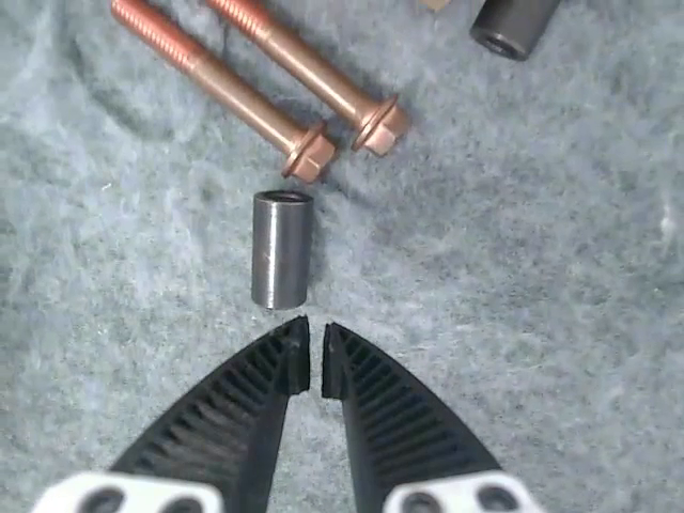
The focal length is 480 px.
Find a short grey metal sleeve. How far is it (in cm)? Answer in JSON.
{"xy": [283, 213], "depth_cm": 14.4}
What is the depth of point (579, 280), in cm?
16.0
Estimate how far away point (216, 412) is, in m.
0.095
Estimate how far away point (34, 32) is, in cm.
14.9
